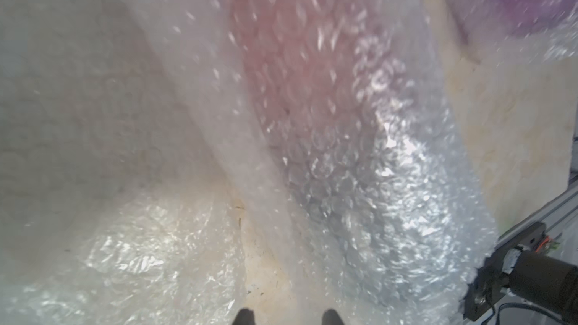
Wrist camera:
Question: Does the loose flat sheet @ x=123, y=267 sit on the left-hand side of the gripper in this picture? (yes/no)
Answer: Yes.

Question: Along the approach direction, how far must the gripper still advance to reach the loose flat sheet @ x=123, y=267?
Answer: Looks like 0.045 meters.

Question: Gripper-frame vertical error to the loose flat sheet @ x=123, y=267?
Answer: The gripper should go 0.029 meters down.

